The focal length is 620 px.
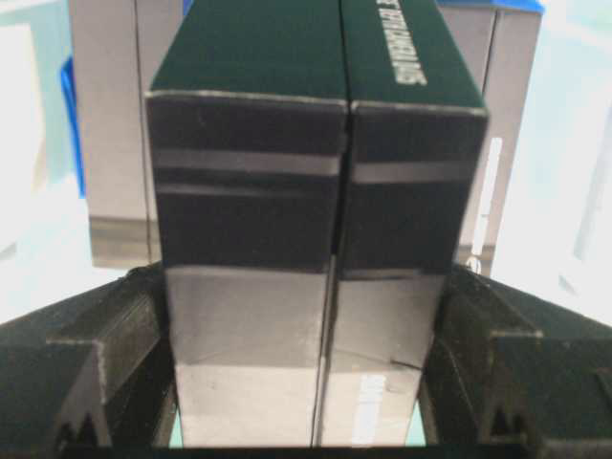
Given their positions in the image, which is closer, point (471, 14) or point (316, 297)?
point (316, 297)

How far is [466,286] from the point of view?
116 millimetres

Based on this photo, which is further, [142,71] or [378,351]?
[142,71]

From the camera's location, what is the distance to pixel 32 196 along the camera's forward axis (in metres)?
0.338

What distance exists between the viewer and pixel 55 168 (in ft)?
1.194

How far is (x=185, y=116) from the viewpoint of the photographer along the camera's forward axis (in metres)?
0.095

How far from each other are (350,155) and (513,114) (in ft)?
0.722

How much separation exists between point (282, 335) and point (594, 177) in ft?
0.837

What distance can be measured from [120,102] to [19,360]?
0.229 metres

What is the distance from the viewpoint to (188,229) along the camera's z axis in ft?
0.360

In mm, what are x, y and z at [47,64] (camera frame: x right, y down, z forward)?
(-139, -95, 339)

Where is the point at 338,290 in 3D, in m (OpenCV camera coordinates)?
(0.007, 0.010, 0.119)

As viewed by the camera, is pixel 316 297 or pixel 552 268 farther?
pixel 552 268

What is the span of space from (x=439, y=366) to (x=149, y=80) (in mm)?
218

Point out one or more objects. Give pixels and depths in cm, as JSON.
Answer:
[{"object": "box", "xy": [306, 240], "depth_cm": 11.1}]

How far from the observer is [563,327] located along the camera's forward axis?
9.5cm

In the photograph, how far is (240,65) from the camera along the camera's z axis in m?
0.100

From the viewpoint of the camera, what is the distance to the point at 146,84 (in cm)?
29.4
